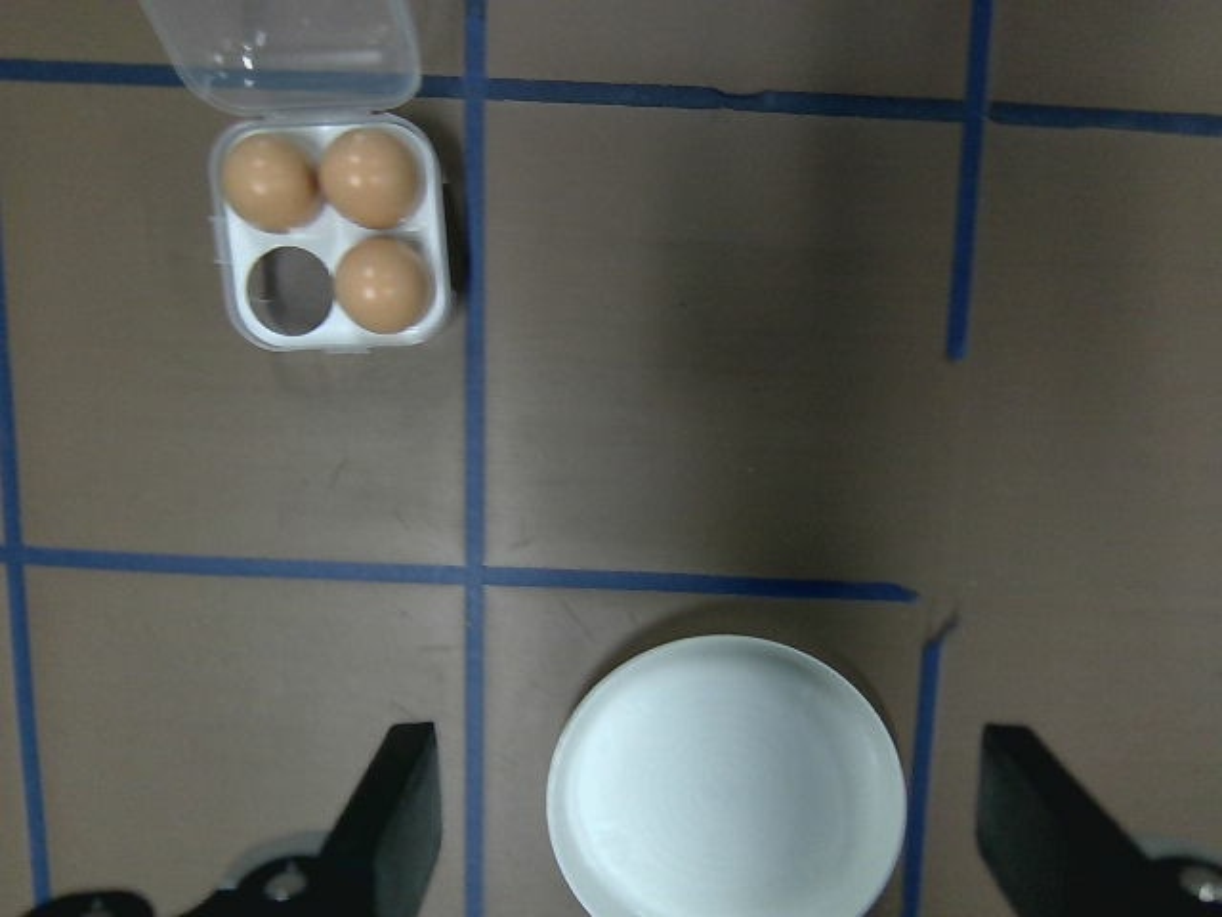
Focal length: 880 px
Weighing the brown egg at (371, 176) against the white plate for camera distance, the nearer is the brown egg.
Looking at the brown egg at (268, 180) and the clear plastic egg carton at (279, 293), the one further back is the clear plastic egg carton.
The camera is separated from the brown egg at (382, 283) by 38 centimetres.
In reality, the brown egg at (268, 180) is 4 centimetres wide.
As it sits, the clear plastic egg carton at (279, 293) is 3 centimetres tall.
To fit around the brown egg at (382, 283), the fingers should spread 4 centimetres.
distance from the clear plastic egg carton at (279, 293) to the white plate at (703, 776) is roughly 33 centimetres
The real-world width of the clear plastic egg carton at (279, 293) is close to 10 centimetres.
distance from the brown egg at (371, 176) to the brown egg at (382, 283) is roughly 4 centimetres
